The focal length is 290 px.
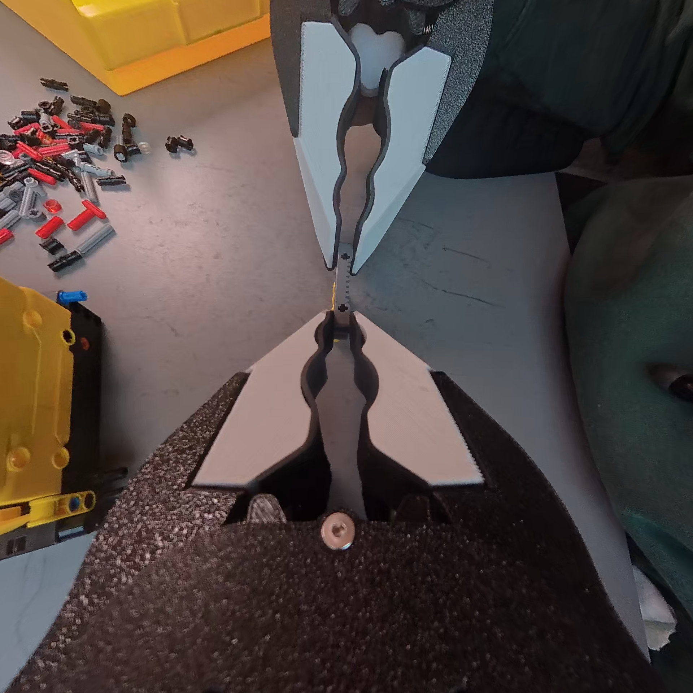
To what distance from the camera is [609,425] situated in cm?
15.3

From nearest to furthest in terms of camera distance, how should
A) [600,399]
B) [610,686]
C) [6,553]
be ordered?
[610,686] → [6,553] → [600,399]

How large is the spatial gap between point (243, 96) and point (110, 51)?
0.09 metres

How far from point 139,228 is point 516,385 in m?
0.26

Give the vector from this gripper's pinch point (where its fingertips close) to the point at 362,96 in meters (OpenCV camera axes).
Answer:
(0.009, -0.130, 0.016)

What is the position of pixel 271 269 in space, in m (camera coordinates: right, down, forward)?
(-0.049, -0.050, 0.189)

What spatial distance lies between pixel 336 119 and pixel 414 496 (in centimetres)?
15.6

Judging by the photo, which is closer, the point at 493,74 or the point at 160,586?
the point at 160,586

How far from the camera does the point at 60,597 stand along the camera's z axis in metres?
0.12

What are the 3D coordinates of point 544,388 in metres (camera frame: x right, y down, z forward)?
(0.127, 0.027, 0.186)

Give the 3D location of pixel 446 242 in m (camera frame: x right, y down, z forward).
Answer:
(0.076, -0.079, 0.219)

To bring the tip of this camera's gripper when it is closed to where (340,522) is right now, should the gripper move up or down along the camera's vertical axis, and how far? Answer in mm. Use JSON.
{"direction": "down", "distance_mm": 48}

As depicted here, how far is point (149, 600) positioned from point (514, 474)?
0.07 metres

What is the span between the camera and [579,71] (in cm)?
21.3

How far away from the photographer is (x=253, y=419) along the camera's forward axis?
79 mm

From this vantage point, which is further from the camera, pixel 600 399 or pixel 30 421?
pixel 600 399

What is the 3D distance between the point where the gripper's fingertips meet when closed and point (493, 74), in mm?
219

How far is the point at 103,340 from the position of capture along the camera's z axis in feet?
0.52

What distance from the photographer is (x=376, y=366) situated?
0.327 feet

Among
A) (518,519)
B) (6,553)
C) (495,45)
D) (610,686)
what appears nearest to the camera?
(610,686)

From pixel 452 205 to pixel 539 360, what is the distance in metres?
0.14

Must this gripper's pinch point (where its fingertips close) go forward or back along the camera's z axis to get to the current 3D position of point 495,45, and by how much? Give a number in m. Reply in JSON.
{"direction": "forward", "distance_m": 0.039}

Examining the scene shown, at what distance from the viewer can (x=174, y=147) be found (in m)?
0.21

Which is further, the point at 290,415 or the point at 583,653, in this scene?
the point at 290,415

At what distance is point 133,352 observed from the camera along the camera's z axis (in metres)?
0.16

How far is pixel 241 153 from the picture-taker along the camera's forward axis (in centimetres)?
22.2

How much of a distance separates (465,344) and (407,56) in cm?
14.8
